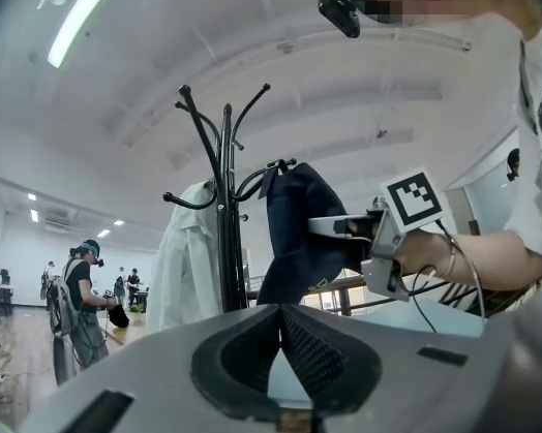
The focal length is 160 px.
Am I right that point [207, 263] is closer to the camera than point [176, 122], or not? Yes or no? yes
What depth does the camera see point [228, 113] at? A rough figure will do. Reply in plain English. 464 mm or so.
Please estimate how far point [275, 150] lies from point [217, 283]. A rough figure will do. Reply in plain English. That's roughly 3125 mm.
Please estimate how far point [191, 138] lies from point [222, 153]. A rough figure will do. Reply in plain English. roughly 2651 mm
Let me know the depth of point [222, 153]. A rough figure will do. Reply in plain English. 386 mm, roughly.
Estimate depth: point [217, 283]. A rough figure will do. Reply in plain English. 355 mm or so.
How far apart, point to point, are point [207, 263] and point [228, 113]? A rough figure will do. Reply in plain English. Around 472 mm, point to point.
